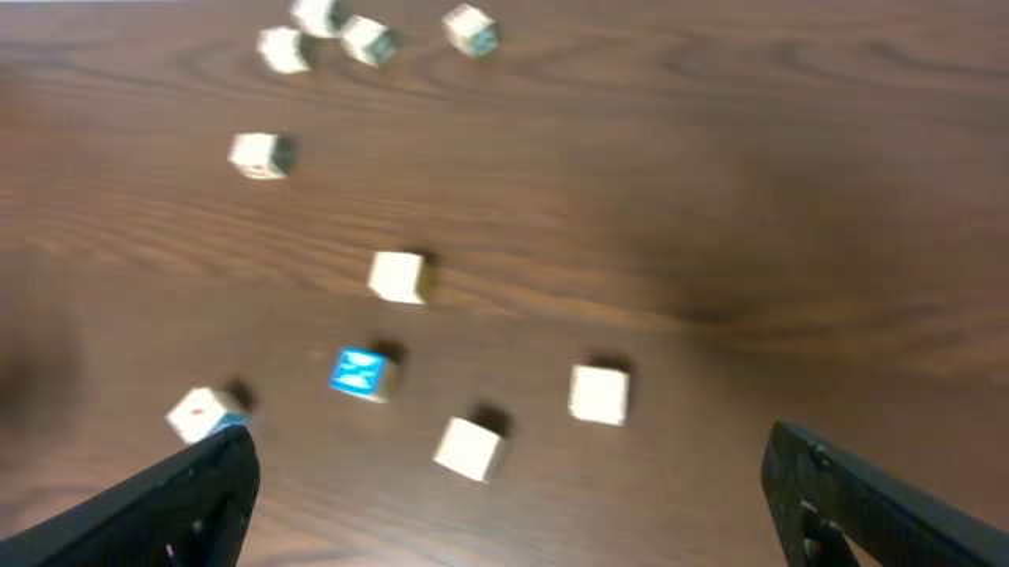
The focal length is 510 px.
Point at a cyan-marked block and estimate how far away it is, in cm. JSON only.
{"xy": [366, 372], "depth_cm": 35.5}
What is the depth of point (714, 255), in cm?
37.6
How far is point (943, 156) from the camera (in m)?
0.374
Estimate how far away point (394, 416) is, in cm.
37.1
